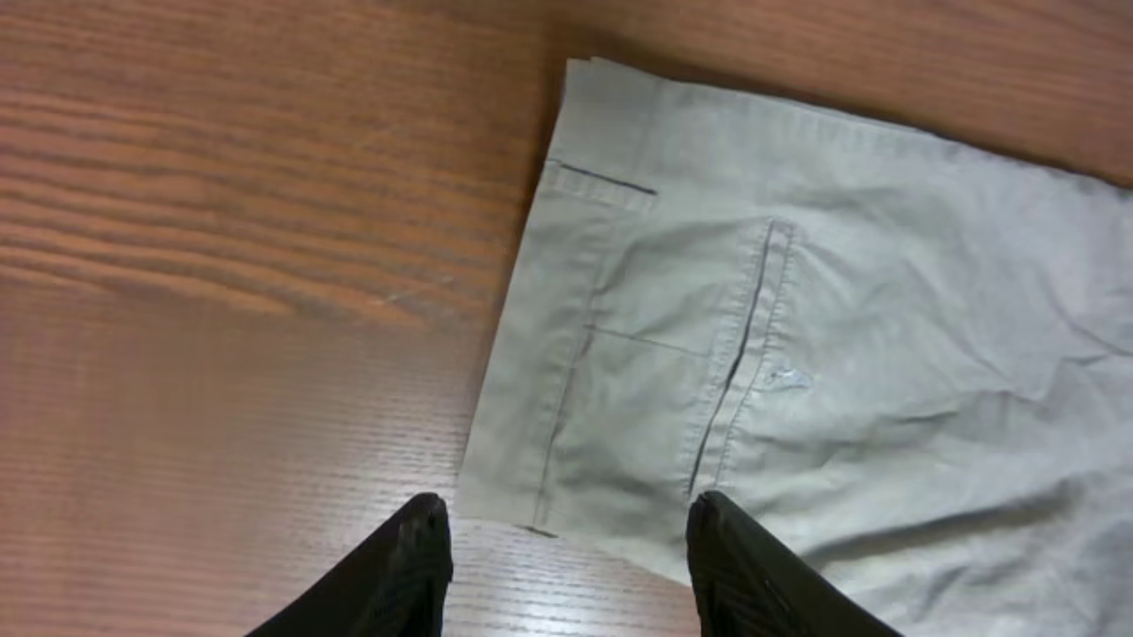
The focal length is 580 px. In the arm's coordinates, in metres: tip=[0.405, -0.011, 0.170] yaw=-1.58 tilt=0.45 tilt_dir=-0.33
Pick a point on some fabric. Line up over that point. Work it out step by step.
Fabric: at (816, 321)
Going straight down, the gripper lands at: (511, 380)
Offset right in the picture ≈ 0.154 m
Offset up in the picture ≈ 0.028 m
Picture right, in the arm's axes = (cos(yaw), sin(yaw)) = (cos(-1.58), sin(-1.58)) = (-0.009, -1.000)
Picture up, in the arm's axes = (-sin(yaw), cos(yaw)) = (1.000, -0.009)
Move = offset right * picture right + offset up * picture up = 0.154 * (-0.009, -1.000) + 0.028 * (1.000, -0.009) = (0.027, -0.154) m
New position = tip + move = (0.405, -0.011) + (0.027, -0.154) = (0.432, -0.165) m
Length of the move = sqrt(0.027^2 + (-0.154)^2) = 0.156 m
Already lined up (within 0.02 m)? 0.156 >= 0.02, so no
